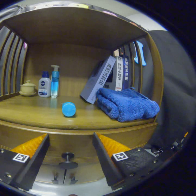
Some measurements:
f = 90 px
### How far is the lidded cup located at (27, 88) from me, looking through this camera? Give it in centimetres. No need to be exact.
31 cm.

### How far is the blue-capped bottle located at (69, 109) from me, looking through this camera? Give it in centimetres. No need to be exact.
18 cm.

### How far is the folded blue towel located at (126, 104) from me, looking through this camera? Give it in centimetres. No need to be exact.
20 cm.

### How far is the spot at pixel (10, 66) from me, looking through this camera? Give it in centimetres. No need to be exact.
21 cm.

### How far is the spot at pixel (66, 129) from me, looking through this camera? Give it in centimetres. No need to be exact.
15 cm.

### How far is the spot at pixel (122, 157) from me, looking through this camera? Give it in centimetres. No need to be exact.
7 cm.

### From this vantage point, how far off is the countertop located at (36, 114)? Give it in centimetres. No need to be exact.
16 cm.

